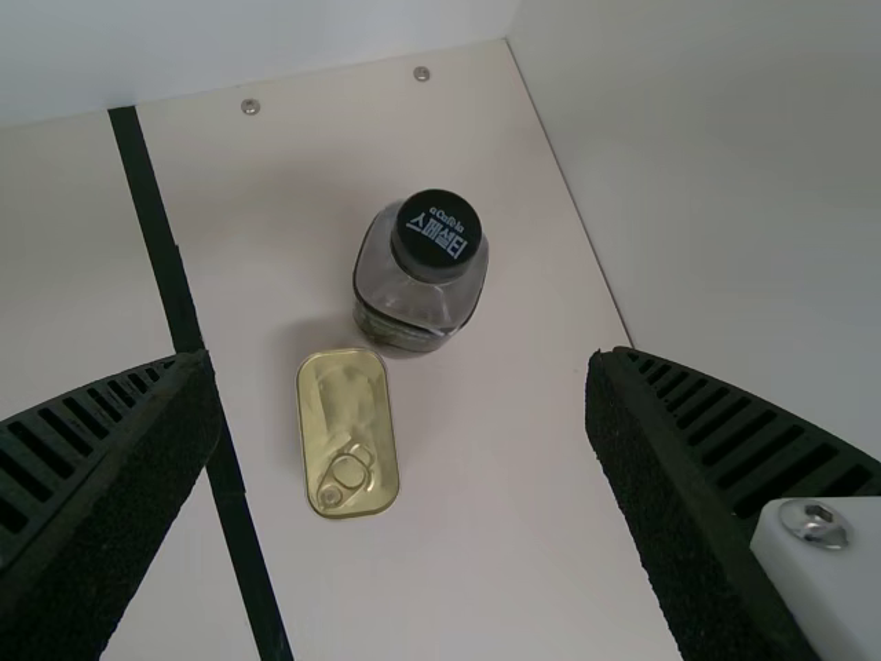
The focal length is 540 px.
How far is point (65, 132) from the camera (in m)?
0.383
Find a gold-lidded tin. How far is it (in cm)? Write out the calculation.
Location: (350, 457)
Edges: (337, 350), (356, 515)
Size in pixels = √((356 - 337)² + (515 - 350)²) = 166 px
Physical size ≈ 9.9 cm
Depth = focal length × physical size / size in pixels = 540 × 9.9 / 166 = 32.2 cm
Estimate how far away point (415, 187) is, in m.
0.422
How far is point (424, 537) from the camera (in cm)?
36.5
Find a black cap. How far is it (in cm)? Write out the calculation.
Location: (435, 234)
Edges: (421, 280), (451, 193)
Size in pixels = √((451 - 421)² + (280 - 193)²) = 92 px
Physical size ≈ 4.1 cm
Depth = focal length × physical size / size in pixels = 540 × 4.1 / 92 = 24.1 cm
